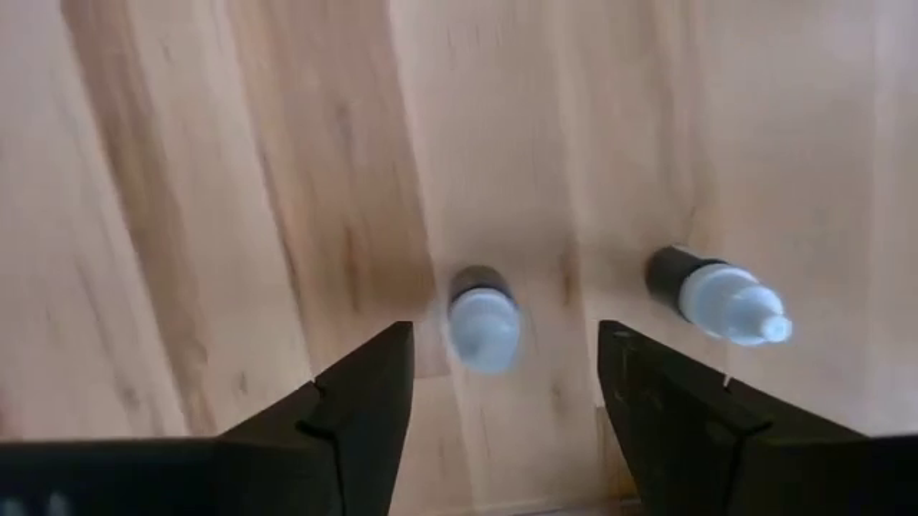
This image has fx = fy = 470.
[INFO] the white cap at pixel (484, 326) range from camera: 11 cm
